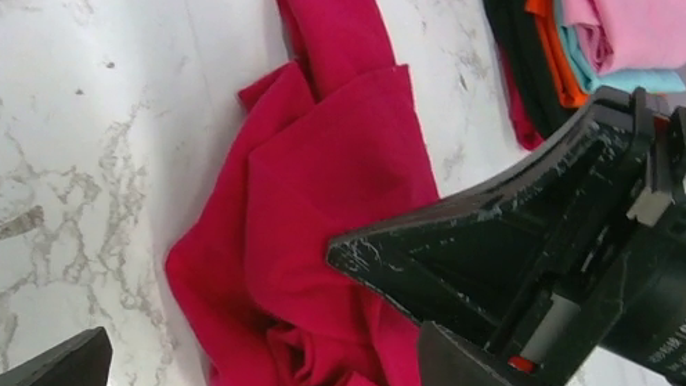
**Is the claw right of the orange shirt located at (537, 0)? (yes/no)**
no

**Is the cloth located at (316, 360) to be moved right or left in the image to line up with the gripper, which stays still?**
left

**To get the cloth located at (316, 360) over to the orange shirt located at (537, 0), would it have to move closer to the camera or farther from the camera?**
farther

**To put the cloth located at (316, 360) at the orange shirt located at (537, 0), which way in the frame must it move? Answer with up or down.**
up

